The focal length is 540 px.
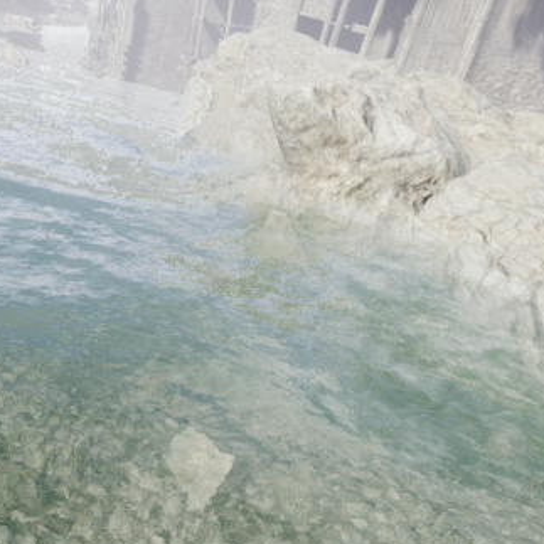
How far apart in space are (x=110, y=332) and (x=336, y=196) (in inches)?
236

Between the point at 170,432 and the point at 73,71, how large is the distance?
108ft

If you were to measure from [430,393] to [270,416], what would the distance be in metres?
4.00

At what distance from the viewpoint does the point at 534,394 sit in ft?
26.4

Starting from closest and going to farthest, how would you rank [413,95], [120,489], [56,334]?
[120,489]
[56,334]
[413,95]

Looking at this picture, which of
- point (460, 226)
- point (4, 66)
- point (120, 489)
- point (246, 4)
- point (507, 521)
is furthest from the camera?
point (246, 4)

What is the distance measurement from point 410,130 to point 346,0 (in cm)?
2382

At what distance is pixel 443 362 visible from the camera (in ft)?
30.6

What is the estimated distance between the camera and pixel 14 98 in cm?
2255

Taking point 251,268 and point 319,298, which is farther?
point 251,268

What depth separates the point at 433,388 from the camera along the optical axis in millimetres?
8681

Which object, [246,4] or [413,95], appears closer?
[413,95]

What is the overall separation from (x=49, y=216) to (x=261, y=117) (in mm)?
7942

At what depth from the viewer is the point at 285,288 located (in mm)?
10513

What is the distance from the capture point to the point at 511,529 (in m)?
5.02

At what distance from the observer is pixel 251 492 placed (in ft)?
15.2

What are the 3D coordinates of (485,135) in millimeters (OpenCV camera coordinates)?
(4924, -3014, 14360)

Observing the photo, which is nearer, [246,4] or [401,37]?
[401,37]

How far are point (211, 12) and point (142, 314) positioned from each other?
160 feet

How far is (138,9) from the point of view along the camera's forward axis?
160 ft

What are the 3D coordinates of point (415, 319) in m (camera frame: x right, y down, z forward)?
(2.53, 0.93, 10.14)

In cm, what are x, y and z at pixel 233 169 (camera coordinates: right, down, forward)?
(-103, -239, 1394)

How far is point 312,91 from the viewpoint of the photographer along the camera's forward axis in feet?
35.5
